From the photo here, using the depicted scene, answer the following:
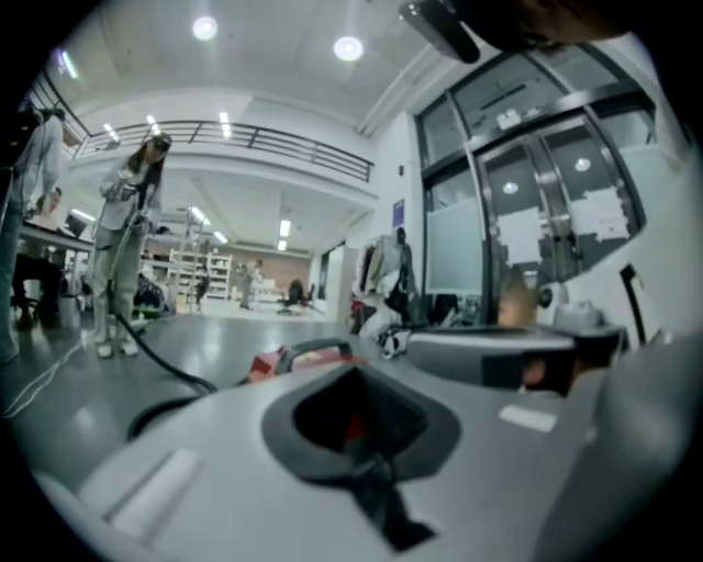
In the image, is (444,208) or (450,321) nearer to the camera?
(450,321)

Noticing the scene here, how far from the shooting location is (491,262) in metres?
1.579

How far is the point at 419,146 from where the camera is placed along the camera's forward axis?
2321mm

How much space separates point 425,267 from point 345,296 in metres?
1.492

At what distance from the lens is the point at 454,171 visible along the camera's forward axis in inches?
76.51

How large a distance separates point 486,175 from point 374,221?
1.958 metres

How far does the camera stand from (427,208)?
94.53 inches

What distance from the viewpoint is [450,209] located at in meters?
2.092

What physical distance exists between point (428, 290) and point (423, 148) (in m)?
2.395

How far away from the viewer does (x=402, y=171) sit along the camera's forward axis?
2.352m

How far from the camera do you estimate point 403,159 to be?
2.321 meters

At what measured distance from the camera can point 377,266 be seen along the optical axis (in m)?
2.239

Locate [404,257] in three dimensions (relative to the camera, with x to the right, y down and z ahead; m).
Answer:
(0.681, -0.312, 2.160)

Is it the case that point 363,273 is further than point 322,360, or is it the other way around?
point 363,273

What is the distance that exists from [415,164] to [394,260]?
169.5 centimetres

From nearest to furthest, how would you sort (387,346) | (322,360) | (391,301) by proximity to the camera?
1. (322,360)
2. (387,346)
3. (391,301)

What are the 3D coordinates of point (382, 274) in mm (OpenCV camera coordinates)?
(383, -75, 2180)
